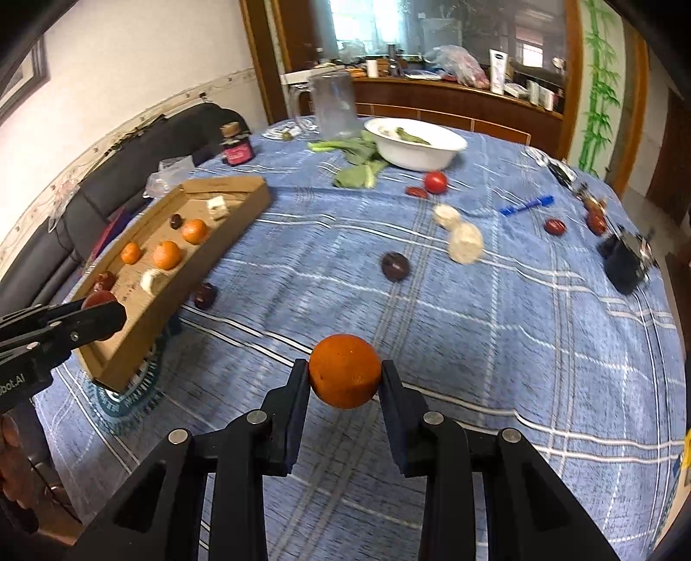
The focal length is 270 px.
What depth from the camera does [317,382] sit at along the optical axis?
10.4 cm

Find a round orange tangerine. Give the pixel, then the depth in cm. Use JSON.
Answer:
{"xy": [343, 371], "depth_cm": 10.0}

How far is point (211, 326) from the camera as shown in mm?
216

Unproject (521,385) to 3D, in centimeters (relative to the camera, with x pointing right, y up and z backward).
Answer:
(12.9, -6.3, -15.2)

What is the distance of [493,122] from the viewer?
0.62 metres

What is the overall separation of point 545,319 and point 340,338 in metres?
0.19

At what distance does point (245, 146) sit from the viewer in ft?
1.43

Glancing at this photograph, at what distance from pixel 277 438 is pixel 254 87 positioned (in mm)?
1895

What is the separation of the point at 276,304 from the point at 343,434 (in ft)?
0.40

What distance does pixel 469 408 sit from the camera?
5.93 inches

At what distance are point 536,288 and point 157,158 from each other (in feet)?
4.59

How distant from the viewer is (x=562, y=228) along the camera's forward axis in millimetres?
230

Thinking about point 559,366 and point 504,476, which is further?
point 559,366

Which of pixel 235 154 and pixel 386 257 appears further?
pixel 235 154

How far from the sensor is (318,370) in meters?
0.10

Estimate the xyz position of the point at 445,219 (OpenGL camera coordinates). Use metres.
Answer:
(0.109, 0.083, -0.254)

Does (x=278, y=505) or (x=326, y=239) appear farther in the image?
(x=326, y=239)

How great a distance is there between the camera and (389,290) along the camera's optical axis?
0.22 m
